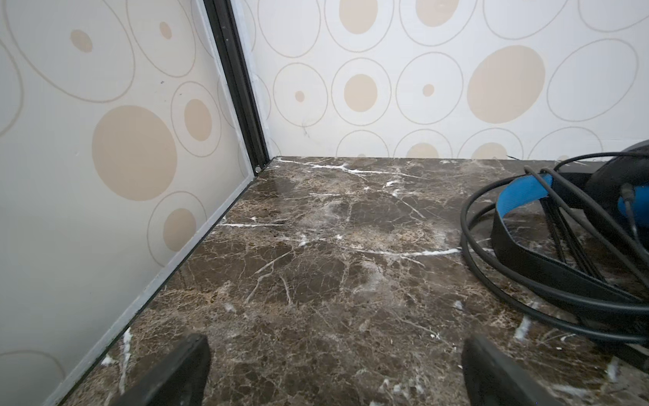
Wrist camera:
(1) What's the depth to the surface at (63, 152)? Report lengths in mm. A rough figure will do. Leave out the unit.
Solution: 252
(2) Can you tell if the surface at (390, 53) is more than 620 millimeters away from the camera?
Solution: no
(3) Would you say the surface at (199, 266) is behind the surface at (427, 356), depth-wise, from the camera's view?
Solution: yes
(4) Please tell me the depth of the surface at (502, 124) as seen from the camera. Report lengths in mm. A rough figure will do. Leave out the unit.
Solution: 411
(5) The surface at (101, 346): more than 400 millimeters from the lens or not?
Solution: no
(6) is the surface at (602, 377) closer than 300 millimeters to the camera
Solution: yes
